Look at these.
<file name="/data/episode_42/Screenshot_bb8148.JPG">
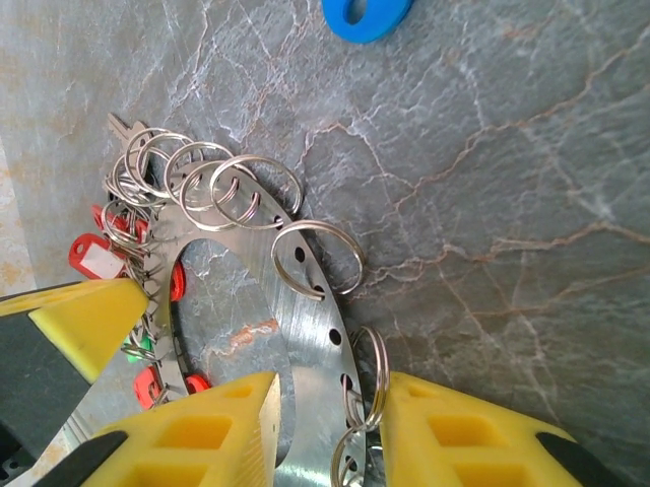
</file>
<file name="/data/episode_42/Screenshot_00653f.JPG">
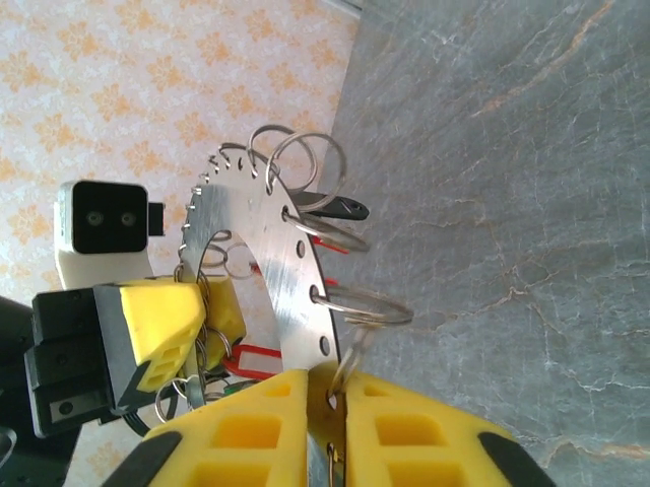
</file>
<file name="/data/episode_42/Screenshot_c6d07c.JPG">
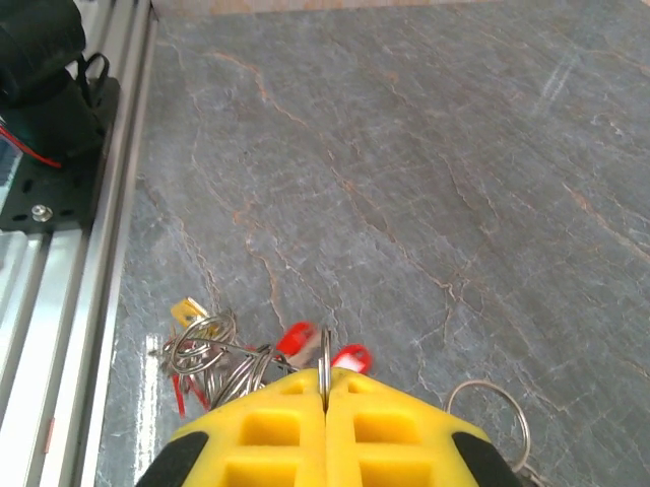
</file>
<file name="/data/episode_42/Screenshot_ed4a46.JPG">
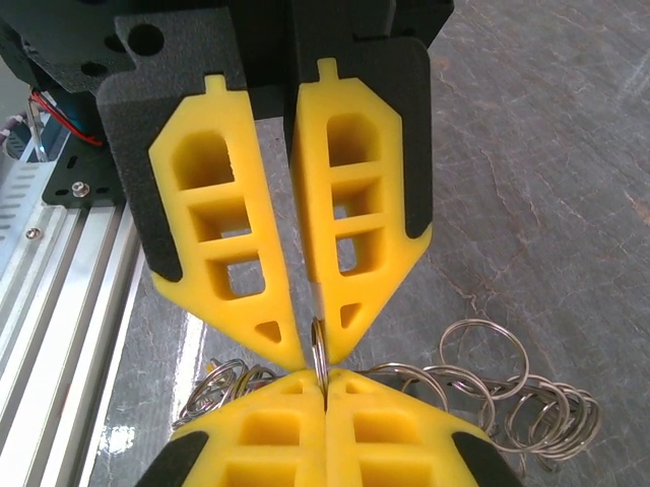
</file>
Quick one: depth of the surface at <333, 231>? Approximately 0.083 metres.
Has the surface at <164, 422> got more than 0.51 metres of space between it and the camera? No.
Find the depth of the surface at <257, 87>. 0.110 metres from the camera.
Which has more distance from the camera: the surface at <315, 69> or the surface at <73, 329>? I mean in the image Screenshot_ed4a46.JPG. The surface at <73, 329> is the more distant one.
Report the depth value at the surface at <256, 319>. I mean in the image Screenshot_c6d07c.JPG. Roughly 0.279 metres from the viewpoint.
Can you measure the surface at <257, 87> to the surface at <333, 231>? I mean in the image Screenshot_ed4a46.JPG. Roughly 0.053 metres in a straight line.
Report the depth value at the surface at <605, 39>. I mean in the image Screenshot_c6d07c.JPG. 0.525 metres from the camera.
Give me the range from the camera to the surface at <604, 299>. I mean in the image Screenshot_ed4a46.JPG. I'd say 0.272 metres.
